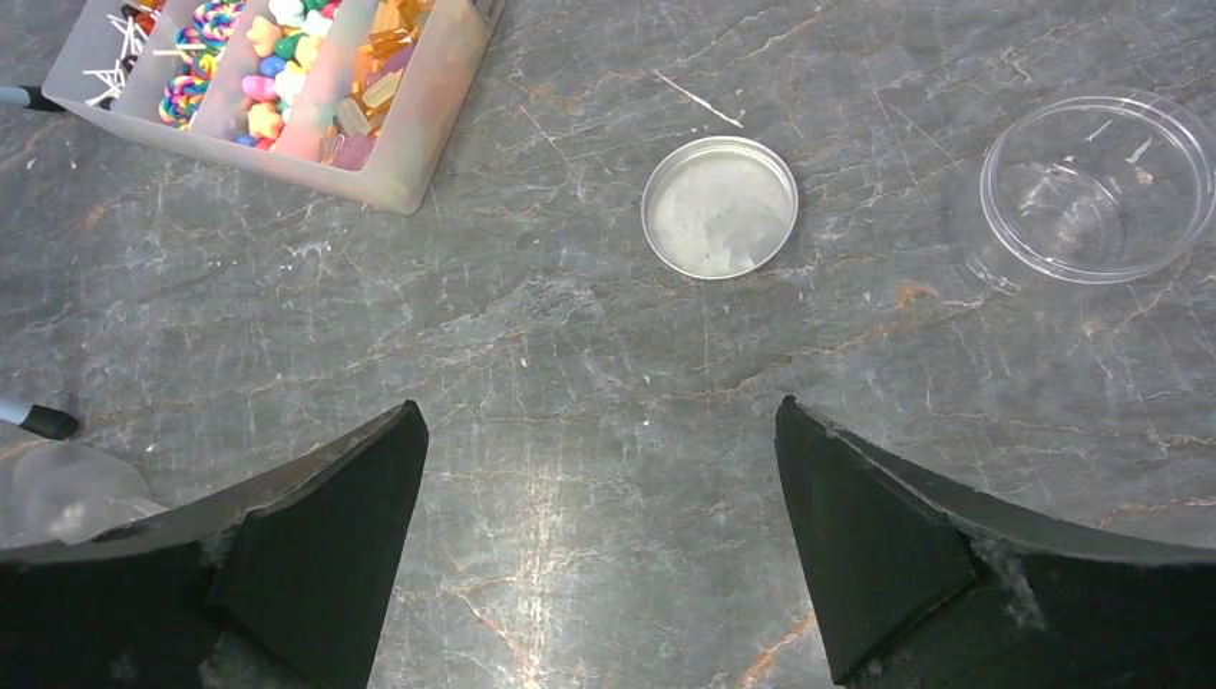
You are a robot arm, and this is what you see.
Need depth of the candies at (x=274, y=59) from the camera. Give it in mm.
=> 411 millimetres
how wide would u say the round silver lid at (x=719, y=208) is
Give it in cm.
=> 8.8 centimetres
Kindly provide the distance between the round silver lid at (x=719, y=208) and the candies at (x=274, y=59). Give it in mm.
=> 314 millimetres
